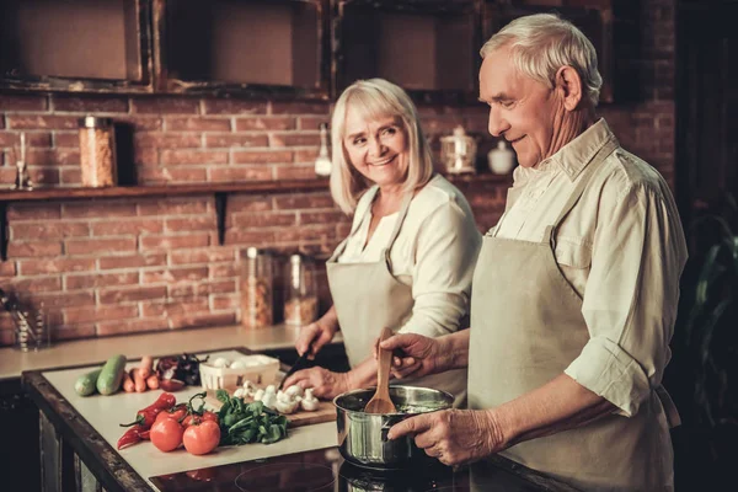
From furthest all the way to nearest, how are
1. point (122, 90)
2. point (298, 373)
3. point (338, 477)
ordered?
point (122, 90), point (298, 373), point (338, 477)

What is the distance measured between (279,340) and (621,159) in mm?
2097

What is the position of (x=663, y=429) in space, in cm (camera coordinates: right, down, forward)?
(59, 37, 180)

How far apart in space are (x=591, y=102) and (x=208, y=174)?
2.35 m

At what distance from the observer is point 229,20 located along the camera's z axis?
3891mm

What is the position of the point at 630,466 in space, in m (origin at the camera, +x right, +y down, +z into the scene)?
(0.51, 0.43, 1.75)

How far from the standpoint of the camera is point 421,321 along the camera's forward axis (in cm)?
235

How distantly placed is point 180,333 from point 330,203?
916 mm

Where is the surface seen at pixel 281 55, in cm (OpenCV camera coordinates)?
(-40, -85, 402)

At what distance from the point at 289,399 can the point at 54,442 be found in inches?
33.0

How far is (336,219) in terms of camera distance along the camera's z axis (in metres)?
4.16

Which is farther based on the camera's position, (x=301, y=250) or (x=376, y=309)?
(x=301, y=250)

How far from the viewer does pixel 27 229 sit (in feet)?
11.6

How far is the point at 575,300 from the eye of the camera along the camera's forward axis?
1725mm

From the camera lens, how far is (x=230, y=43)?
12.8 ft

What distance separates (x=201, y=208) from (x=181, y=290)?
14.3 inches

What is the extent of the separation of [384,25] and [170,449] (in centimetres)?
283

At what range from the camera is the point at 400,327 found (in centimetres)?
258

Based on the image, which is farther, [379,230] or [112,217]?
[112,217]

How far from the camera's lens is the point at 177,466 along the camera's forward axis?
1833mm

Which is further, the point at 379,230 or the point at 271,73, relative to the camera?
the point at 271,73

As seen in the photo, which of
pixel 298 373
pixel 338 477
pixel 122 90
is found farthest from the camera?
pixel 122 90

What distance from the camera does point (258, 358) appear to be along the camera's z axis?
2604 mm
